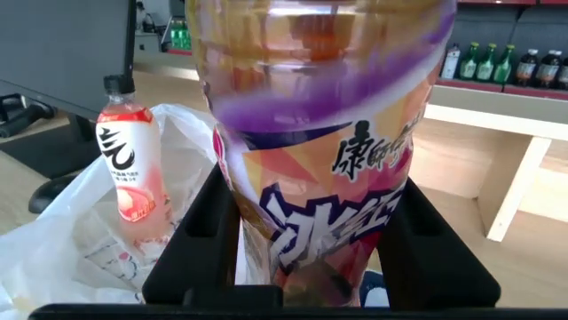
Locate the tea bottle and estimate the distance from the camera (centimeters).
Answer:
(320, 152), 6.6 centimeters

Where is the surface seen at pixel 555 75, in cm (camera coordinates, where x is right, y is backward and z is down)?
(112.7, -116.8, -34.9)

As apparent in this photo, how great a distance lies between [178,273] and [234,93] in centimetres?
4.5

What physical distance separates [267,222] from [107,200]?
0.394 meters

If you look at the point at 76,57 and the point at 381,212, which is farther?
the point at 76,57

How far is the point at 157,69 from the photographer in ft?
1.885

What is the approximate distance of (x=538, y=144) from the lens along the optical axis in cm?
33.2

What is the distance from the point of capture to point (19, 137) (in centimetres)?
66.7

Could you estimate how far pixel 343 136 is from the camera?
6.4cm

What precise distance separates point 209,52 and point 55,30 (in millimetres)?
684

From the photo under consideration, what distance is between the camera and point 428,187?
1.702 feet

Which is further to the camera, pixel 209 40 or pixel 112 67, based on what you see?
pixel 112 67

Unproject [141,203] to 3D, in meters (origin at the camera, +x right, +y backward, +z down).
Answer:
(-0.170, -0.354, 0.052)

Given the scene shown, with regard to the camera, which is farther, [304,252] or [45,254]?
[45,254]

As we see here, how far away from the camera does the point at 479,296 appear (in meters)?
0.064

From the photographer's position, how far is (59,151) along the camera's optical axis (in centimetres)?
60.8

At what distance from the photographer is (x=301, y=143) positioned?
6.5 cm

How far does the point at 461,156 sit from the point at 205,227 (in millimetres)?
496
